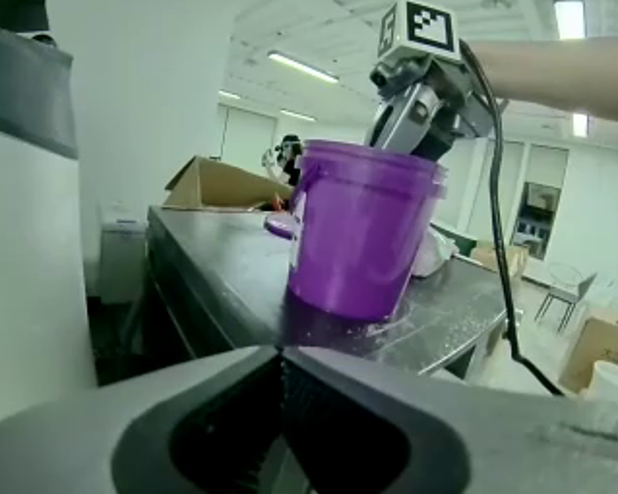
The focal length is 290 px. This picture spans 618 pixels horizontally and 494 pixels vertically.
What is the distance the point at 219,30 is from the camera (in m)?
1.293

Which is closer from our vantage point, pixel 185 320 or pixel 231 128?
pixel 185 320

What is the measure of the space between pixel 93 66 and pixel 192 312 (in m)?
1.324

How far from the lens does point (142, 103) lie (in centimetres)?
117.8

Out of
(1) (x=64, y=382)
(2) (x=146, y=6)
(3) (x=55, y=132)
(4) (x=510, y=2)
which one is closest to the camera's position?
(3) (x=55, y=132)

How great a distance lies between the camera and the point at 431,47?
9.11 inches

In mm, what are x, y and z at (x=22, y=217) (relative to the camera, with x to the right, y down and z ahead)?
(-208, -14, 155)

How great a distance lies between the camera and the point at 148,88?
116.5 centimetres

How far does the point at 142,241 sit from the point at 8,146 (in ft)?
3.026

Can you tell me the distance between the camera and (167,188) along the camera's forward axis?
41.88 inches

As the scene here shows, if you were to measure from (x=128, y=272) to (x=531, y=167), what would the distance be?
19.573 feet

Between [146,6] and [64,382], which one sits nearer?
[64,382]

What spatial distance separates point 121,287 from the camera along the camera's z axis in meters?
0.965

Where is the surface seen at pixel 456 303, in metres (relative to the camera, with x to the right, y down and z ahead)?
(0.200, 0.079, 0.386)

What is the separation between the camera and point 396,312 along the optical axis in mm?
329

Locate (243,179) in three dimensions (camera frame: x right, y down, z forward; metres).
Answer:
(-0.273, -0.281, 1.171)

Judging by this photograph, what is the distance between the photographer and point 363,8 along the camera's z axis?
7.529 feet

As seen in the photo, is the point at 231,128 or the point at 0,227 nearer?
the point at 0,227

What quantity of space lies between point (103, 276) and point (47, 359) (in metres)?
0.875

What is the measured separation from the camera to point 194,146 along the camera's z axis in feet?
4.902

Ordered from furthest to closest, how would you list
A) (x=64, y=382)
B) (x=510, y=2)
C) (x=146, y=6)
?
(x=510, y=2) > (x=146, y=6) > (x=64, y=382)

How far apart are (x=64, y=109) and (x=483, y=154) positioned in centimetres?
590.1

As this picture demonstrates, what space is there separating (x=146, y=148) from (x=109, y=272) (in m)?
0.720
